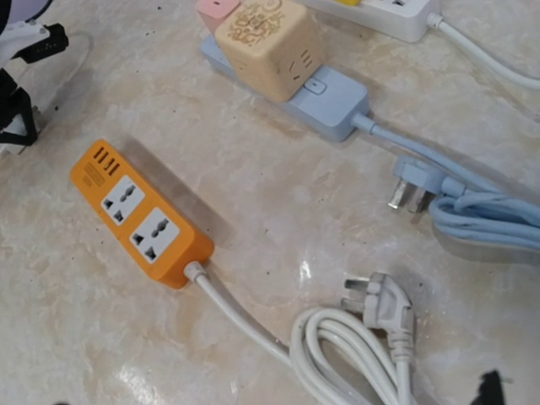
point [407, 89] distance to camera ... 33.1 cm
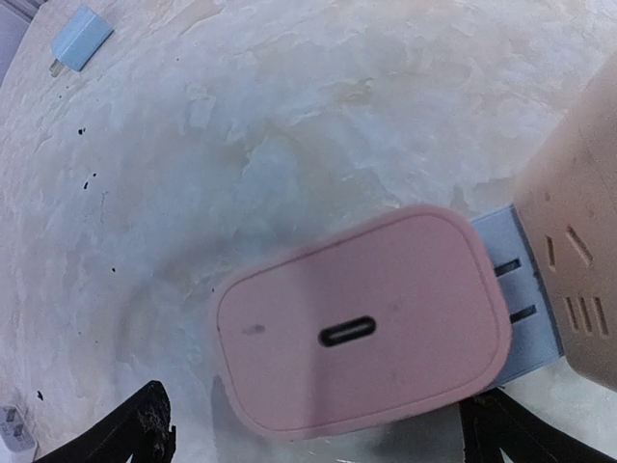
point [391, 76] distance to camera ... 12.4 cm
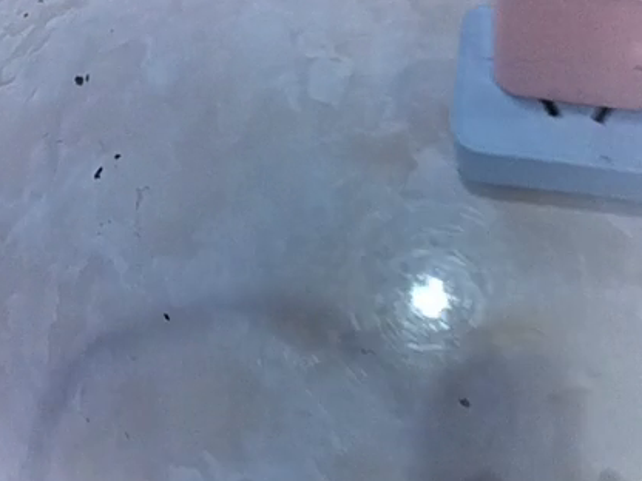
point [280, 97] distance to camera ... 16.7 cm
